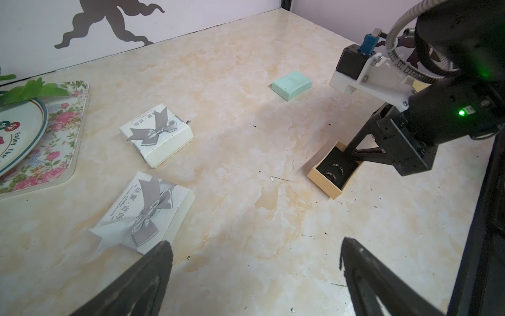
The width across the mint green box at (292,84) works out to 5 cm.
The mint green box at (292,84) lies at roughly 38 cm from the camera.
